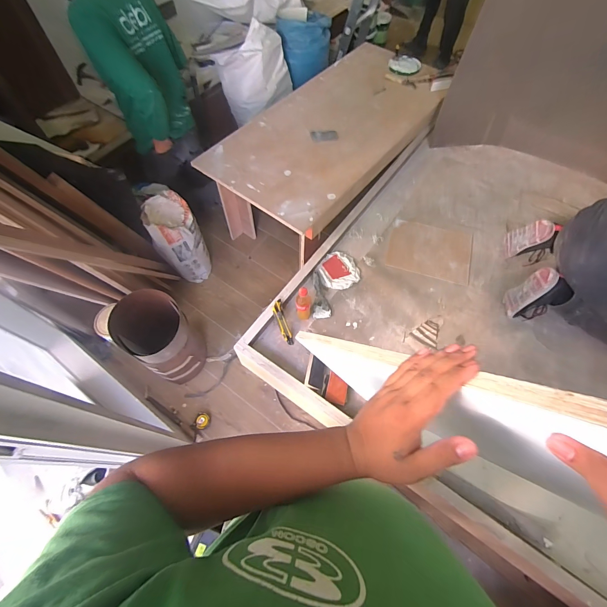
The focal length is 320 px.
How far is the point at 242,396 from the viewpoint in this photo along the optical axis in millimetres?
1441

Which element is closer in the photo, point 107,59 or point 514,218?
point 107,59

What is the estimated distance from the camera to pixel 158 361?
47.48 inches

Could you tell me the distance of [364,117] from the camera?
1551 millimetres

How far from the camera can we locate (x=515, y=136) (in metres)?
1.640

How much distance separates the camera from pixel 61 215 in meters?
1.080

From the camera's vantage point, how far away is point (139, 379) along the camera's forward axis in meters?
1.471

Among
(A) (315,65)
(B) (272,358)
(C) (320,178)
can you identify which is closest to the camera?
(B) (272,358)

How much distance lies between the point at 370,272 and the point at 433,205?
50.5 centimetres

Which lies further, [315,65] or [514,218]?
[315,65]

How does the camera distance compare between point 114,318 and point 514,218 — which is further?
point 514,218

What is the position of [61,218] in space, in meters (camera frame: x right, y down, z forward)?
(-0.821, -0.288, 1.083)

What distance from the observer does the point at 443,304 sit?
1254mm

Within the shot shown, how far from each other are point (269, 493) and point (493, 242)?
1.462 meters

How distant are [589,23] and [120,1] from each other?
5.803ft

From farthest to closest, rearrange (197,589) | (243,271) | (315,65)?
(315,65), (243,271), (197,589)

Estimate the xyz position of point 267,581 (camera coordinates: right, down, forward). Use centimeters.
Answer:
(-2.3, 17.6, 20.2)

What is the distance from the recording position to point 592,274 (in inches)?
39.64

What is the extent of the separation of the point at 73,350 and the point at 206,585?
4.453 ft

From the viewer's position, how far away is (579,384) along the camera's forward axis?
1204 mm

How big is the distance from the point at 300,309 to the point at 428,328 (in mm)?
497

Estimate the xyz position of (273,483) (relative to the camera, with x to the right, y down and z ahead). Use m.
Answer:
(-0.032, 0.188, 0.335)

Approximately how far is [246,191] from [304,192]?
9.13 inches
